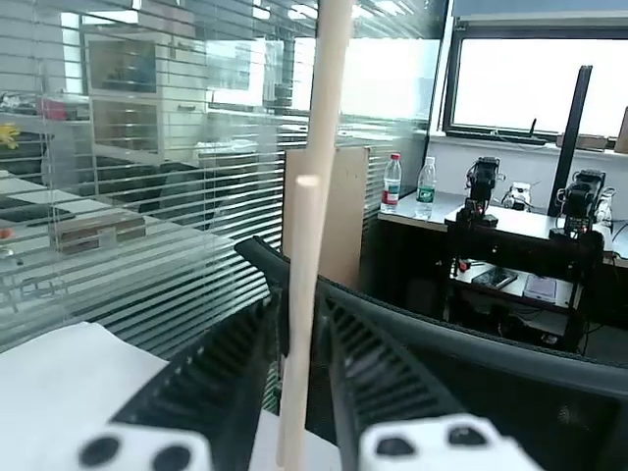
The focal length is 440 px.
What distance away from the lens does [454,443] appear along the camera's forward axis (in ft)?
0.248

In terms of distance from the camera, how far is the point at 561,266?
3.835ft

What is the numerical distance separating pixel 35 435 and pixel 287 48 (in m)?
0.886

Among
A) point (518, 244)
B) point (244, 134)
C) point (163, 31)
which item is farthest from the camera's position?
point (518, 244)

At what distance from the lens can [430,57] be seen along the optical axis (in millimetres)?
1691

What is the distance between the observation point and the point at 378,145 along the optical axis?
1.494 metres

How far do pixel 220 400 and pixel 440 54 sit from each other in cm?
189.7

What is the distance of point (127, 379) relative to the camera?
23.99 inches

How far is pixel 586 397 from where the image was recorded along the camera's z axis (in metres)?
0.395

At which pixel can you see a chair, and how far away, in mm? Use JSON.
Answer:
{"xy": [471, 353], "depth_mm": 426}

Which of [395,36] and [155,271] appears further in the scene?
[395,36]

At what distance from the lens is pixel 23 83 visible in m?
0.609

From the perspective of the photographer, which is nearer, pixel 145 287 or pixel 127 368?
pixel 127 368

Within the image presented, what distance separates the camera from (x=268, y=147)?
1053 mm

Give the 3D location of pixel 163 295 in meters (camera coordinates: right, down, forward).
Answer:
(-0.323, 0.120, 0.890)

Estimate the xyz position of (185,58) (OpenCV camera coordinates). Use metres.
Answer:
(-0.254, -0.326, 0.815)

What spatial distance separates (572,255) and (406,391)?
1.217m

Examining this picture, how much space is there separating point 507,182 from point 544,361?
1508 millimetres
